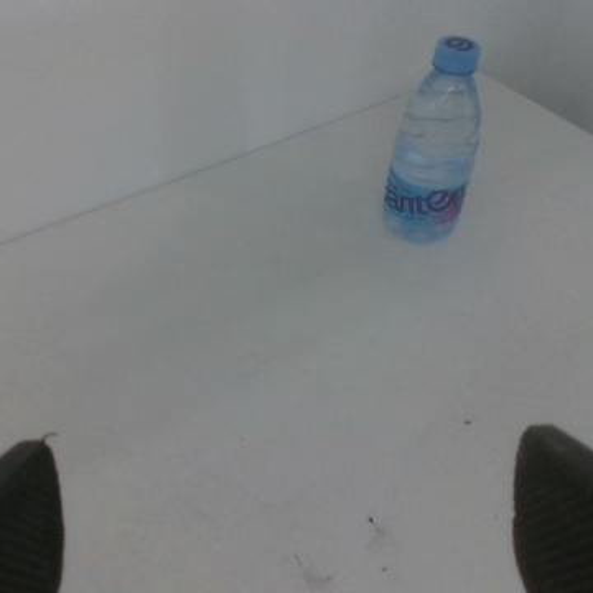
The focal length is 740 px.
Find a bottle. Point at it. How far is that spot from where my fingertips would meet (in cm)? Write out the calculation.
Where the fingertips would meet: at (288, 490), depth ≈ 11.9 cm
Bottle: at (432, 147), depth ≈ 55.5 cm
Forward = object depth − fingertip depth = 55.5 − 11.9 = 43.6 cm
Right of the fingertips ≈ 12.1 cm
Down from the fingertips ≈ -14.2 cm
Distance = √(forward² + right² + down²) = √(43.6² + 12.1² + (-14.2)²) = 47.4 cm
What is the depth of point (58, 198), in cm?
64.2
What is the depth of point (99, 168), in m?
0.647
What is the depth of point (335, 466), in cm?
47.6
